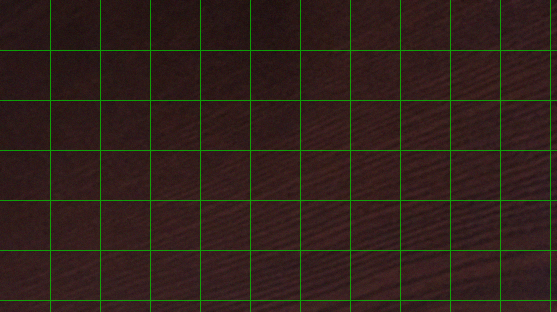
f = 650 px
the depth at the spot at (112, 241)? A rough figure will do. 28 cm
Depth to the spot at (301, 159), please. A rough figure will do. 24 cm
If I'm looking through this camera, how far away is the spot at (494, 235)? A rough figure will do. 22 cm
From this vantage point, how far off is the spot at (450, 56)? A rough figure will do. 22 cm
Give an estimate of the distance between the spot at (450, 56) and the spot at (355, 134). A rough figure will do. 4 cm
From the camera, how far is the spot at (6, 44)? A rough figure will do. 28 cm
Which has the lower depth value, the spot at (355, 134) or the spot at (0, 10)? the spot at (355, 134)
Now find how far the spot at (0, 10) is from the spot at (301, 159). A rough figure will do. 16 cm
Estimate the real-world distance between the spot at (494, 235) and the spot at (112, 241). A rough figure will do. 15 cm
